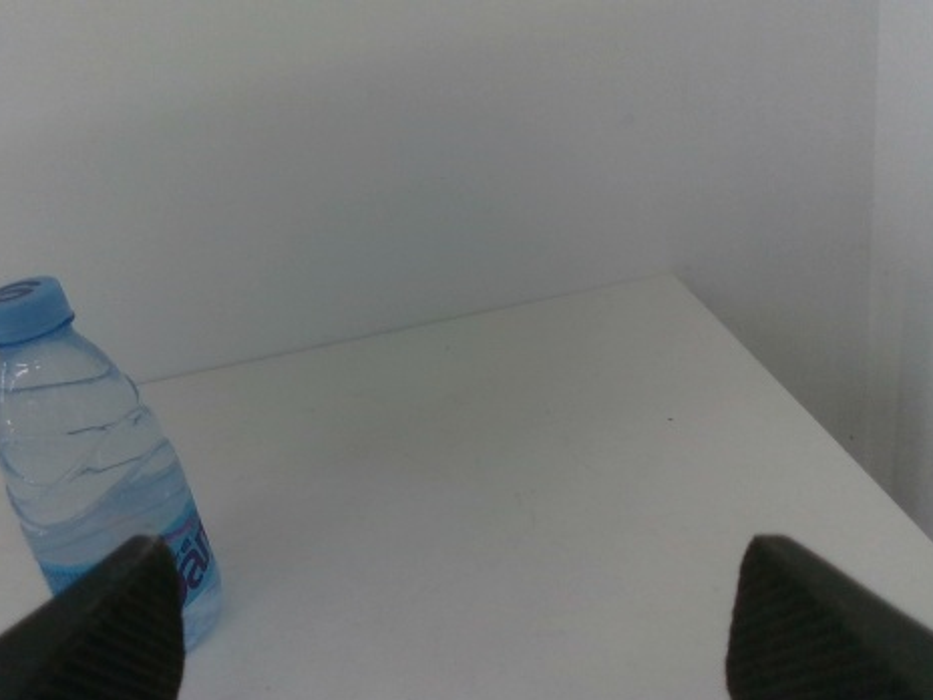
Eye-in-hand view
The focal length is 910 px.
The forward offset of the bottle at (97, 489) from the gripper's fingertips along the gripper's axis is 0.201 m.
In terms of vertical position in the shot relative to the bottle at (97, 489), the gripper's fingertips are further down.
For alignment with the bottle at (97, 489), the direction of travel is left.
